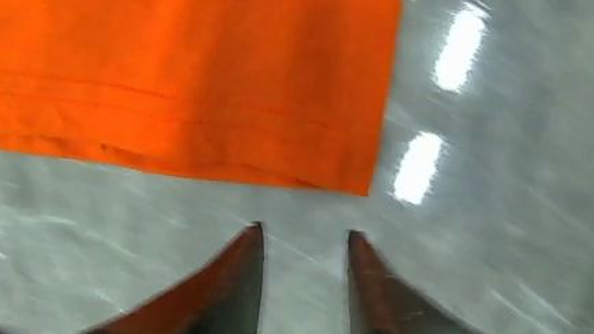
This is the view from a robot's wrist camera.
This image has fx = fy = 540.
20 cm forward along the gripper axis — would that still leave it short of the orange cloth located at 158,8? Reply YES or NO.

NO.

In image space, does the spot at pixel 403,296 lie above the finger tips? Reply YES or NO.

NO.

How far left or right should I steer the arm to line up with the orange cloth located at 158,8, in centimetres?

Left 4.8 cm.

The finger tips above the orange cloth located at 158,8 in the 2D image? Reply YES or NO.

NO.

